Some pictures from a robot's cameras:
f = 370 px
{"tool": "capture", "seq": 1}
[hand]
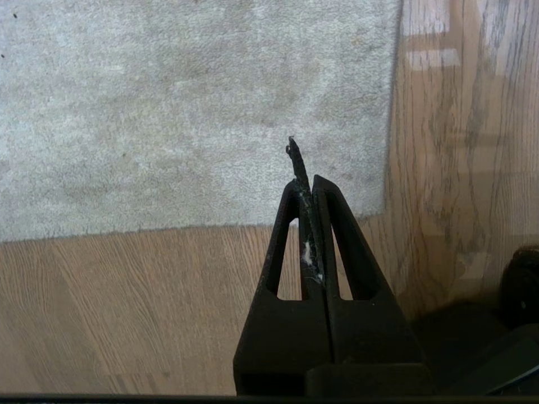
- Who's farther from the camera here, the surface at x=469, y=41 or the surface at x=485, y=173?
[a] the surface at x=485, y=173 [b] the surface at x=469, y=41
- [a]
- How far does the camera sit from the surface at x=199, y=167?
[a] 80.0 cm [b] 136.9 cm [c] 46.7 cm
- [c]
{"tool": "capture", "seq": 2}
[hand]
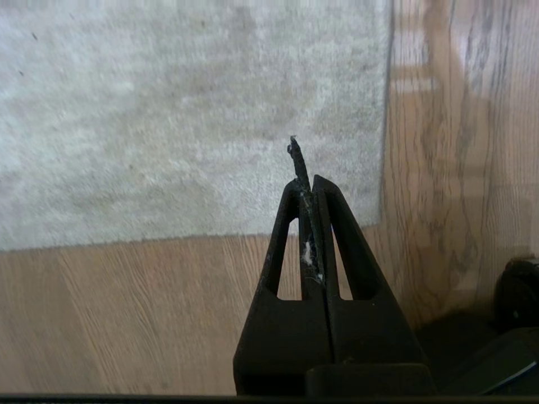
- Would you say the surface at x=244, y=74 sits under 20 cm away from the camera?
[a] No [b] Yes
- [a]
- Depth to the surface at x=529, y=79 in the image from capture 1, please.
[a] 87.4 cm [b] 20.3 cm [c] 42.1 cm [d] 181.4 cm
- [c]
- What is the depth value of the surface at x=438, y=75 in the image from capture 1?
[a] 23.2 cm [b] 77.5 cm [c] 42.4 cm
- [c]
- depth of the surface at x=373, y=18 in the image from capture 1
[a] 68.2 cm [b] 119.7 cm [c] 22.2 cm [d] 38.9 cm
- [d]
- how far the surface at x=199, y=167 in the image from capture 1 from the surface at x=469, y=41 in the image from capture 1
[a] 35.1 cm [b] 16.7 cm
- [a]
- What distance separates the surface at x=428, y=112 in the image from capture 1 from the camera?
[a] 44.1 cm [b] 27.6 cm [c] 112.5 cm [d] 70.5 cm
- [a]
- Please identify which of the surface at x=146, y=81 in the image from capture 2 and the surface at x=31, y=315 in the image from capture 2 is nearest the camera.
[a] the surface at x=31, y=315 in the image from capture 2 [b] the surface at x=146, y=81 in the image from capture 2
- [b]
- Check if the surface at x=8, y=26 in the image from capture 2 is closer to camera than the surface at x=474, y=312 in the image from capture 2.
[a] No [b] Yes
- [b]
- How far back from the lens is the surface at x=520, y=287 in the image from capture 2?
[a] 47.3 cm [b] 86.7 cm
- [a]
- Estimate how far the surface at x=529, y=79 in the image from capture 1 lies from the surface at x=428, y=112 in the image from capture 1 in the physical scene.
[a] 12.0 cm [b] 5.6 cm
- [a]
